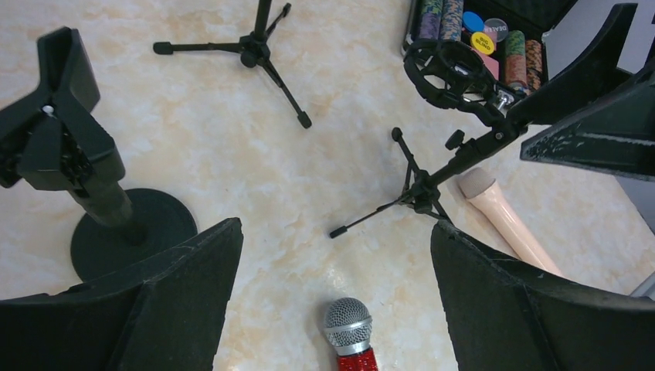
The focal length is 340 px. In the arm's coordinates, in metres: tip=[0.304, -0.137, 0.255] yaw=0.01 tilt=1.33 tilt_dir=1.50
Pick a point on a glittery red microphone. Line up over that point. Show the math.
Glittery red microphone: at (348, 322)
Spot straight below the gripper: (262, 297)
Error right in the picture ≈ 0.080 m
Error up in the picture ≈ -0.026 m
Picture right, in the arm's axes = (cos(yaw), sin(yaw)) = (cos(0.01), sin(0.01)) = (1.000, 0.010)
Picture up, in the arm's axes = (-sin(yaw), cos(yaw)) = (-0.010, 1.000)
Move = error right × picture right + error up × picture up = 0.080 × (1.000, 0.010) + (-0.026) × (-0.010, 1.000) = (0.080, -0.025) m
New position = tip + move = (0.304, -0.137) + (0.080, -0.025) = (0.384, -0.162) m
Distance to move = √(0.080² + (-0.025)²) = 0.084 m
Lined up to begin with (within 0.02 m)? 0.084 ≥ 0.02, so no
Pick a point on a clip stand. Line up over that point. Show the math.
Clip stand: at (251, 46)
Spot straight below the gripper: (262, 297)
Error right in the picture ≈ -0.049 m
Error up in the picture ≈ 0.299 m
Picture right, in the arm's axes = (cos(yaw), sin(yaw)) = (cos(0.01), sin(0.01)) = (1.000, 0.010)
Picture up, in the arm's axes = (-sin(yaw), cos(yaw)) = (-0.010, 1.000)
Move = error right × picture right + error up × picture up = -0.049 × (1.000, 0.010) + 0.299 × (-0.010, 1.000) = (-0.052, 0.299) m
New position = tip + move = (0.304, -0.137) + (-0.052, 0.299) = (0.252, 0.162) m
Distance to move = √((-0.052)² + 0.299²) = 0.303 m
Lined up to begin with (within 0.02 m)? 0.303 ≥ 0.02, so no
